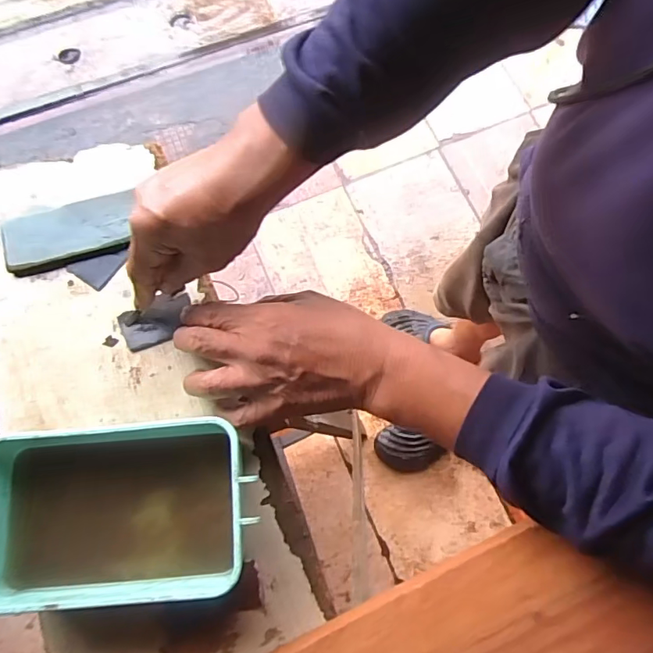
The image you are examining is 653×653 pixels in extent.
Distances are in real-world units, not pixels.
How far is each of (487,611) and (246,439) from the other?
0.205 meters

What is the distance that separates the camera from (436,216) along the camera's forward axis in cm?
142.8

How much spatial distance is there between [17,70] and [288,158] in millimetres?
1811

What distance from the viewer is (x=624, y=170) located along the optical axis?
0.262 m

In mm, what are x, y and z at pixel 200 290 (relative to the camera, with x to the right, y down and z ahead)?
(-109, -31, 432)

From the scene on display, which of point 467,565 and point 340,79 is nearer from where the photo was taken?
point 340,79

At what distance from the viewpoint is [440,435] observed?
0.337m

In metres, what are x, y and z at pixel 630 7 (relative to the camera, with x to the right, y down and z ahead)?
(0.156, -0.163, 0.257)

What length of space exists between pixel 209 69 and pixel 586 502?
171.6 cm

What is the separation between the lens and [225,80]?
1631mm

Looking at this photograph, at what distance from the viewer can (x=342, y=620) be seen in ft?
1.109

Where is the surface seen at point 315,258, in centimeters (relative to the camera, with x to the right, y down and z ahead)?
(-3.0, -19.2, 141.0)

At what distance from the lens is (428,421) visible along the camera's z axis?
0.338 m

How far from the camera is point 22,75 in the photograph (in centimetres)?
163.4

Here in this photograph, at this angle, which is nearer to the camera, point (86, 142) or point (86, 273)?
point (86, 273)

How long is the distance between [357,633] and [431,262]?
45.92 inches

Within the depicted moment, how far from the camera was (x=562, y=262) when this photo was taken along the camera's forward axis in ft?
1.138

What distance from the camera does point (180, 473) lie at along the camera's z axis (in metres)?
0.375

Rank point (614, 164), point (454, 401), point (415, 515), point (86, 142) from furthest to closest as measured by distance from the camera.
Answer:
point (86, 142)
point (415, 515)
point (454, 401)
point (614, 164)

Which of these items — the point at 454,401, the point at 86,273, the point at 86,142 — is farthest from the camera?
the point at 86,142

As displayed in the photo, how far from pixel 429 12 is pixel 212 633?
0.420m

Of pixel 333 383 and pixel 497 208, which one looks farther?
pixel 497 208

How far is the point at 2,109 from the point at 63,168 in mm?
1424
